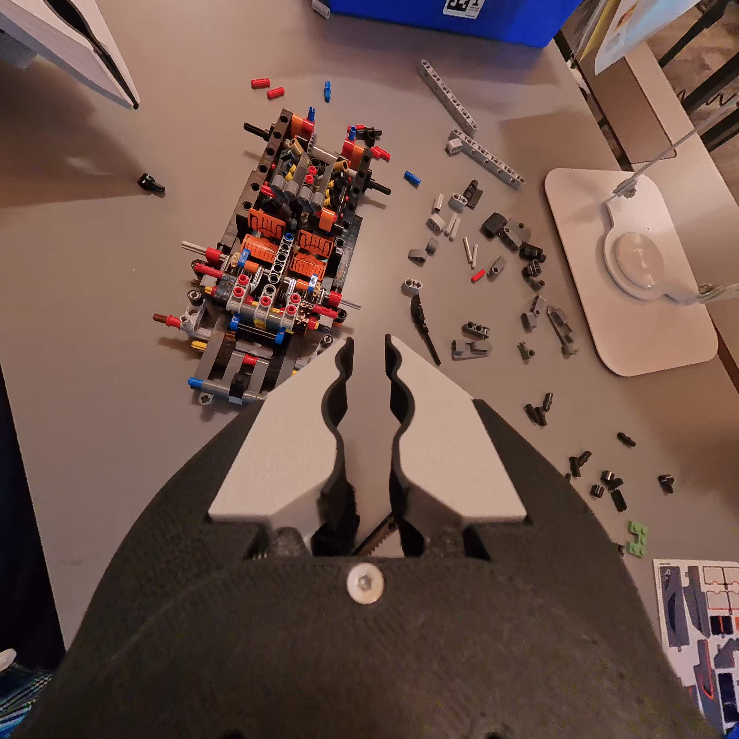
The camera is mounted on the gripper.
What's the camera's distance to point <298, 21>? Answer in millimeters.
Estimated at 287 millimeters.

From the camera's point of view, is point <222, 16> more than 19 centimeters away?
yep

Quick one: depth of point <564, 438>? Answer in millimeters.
That's 262 millimeters.

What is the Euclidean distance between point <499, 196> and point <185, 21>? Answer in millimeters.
About 308 millimeters.

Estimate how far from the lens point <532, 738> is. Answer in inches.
Close to 1.4 inches.

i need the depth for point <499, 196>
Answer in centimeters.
I'd estimate 30.4 centimeters.

